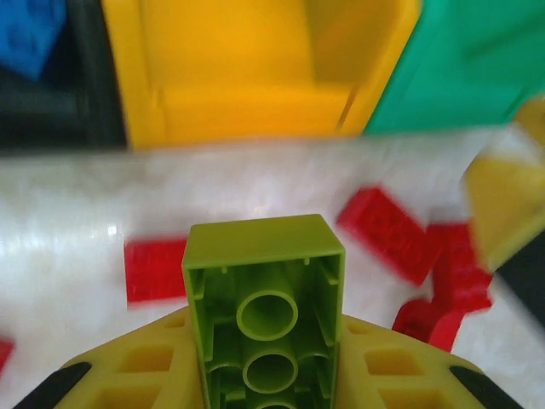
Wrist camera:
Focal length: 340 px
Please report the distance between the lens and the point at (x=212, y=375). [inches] 3.3 in from the camera.
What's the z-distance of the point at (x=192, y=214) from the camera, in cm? 18.8 cm from the camera.
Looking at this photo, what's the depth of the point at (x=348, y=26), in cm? 16.9 cm from the camera.
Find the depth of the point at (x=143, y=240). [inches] About 7.1 in from the camera.
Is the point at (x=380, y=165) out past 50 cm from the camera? no
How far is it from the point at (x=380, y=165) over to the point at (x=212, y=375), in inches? I get 7.2 in.
